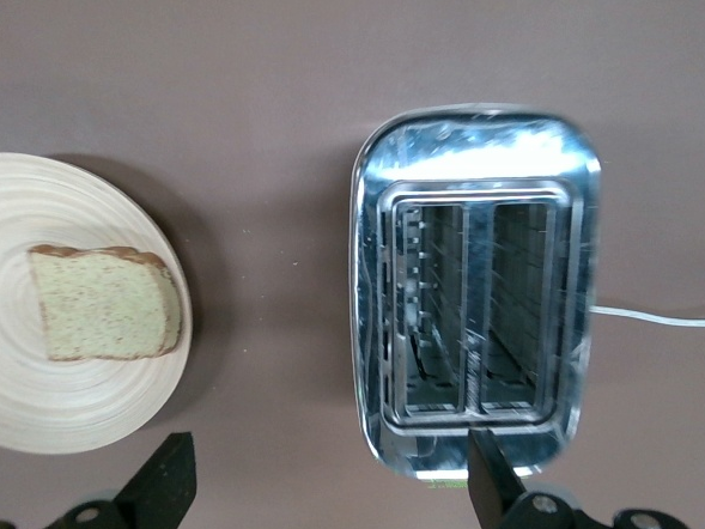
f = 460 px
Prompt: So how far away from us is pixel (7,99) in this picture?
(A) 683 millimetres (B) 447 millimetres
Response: B

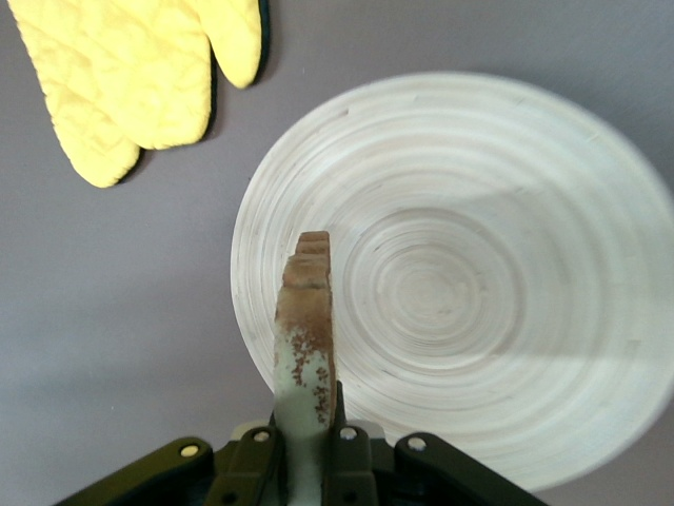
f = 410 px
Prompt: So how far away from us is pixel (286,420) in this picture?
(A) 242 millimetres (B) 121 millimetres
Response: B

